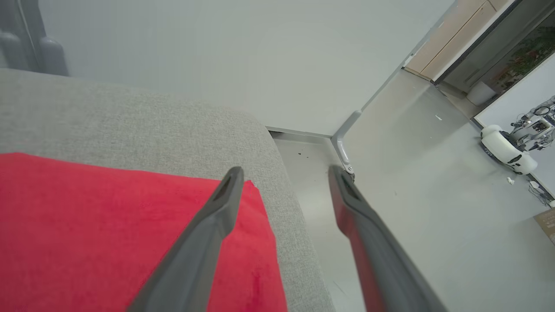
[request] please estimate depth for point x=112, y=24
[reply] about 0.45 m
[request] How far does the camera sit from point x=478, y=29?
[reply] about 2.96 m
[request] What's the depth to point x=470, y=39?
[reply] about 3.07 m
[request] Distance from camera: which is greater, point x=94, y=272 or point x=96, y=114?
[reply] point x=96, y=114
